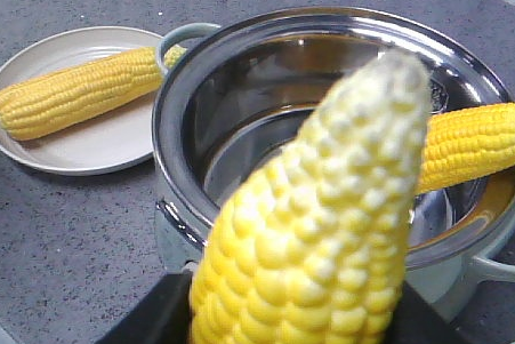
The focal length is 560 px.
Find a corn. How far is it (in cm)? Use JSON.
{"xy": [294, 295], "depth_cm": 9.5}
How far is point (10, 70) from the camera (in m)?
0.549
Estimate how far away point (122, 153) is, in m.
0.504
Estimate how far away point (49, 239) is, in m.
0.455
